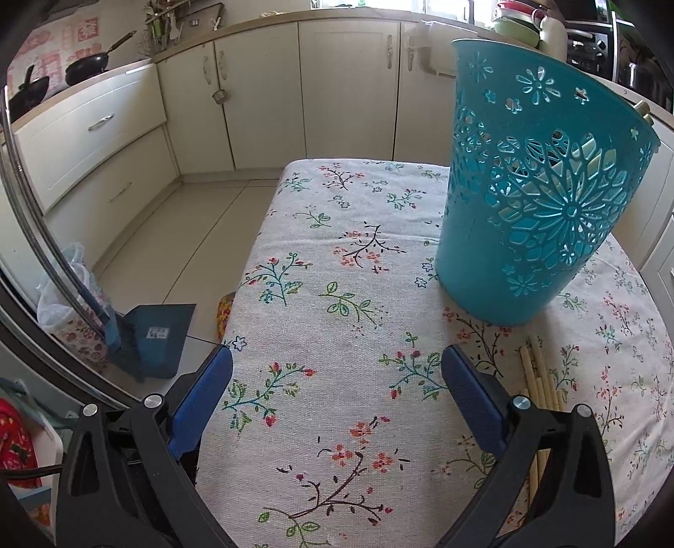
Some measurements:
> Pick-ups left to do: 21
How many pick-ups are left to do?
There are 21 pick-ups left to do.
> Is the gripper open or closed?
It is open.
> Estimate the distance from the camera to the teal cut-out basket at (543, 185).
~8 cm
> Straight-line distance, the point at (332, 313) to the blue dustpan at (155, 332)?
~69 cm
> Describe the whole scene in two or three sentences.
This is a kitchen with pale cabinets along the walls and a light tiled floor. In front is a table covered with a flower-patterned cloth, holding a teal basket and some thin wooden sticks. Dark pans sit on the counter at the left.
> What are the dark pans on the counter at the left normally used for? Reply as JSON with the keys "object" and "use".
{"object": "pan", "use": "cooking food"}
